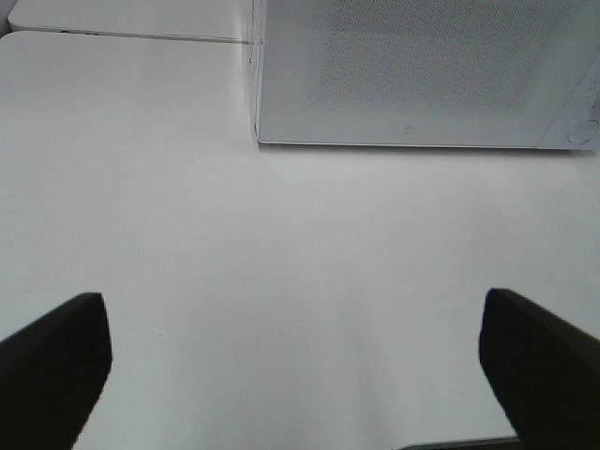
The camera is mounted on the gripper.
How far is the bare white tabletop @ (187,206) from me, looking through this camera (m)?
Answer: 0.47 m.
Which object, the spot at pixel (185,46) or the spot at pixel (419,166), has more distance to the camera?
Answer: The spot at pixel (185,46).
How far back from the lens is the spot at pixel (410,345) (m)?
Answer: 0.38 m.
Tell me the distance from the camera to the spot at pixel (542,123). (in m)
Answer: 0.52 m.
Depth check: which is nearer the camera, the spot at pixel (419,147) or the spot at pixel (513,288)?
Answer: The spot at pixel (513,288).
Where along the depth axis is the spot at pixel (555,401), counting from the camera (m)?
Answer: 0.09 m.
